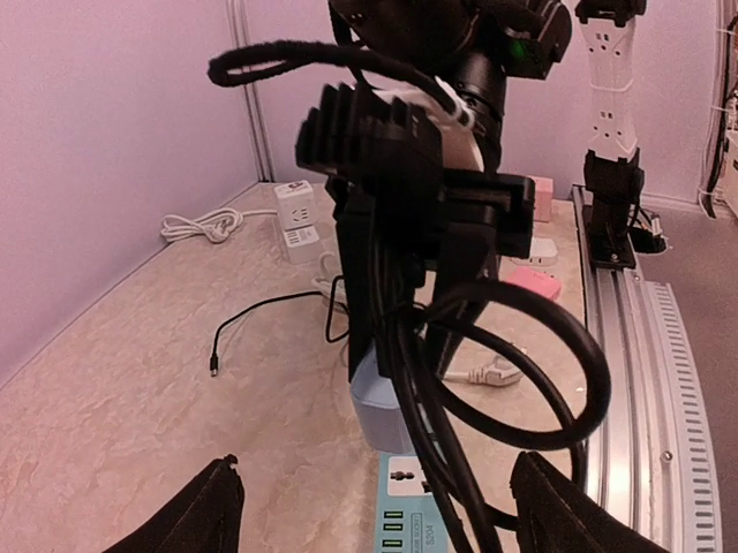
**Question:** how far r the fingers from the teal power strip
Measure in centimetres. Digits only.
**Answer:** 18.4

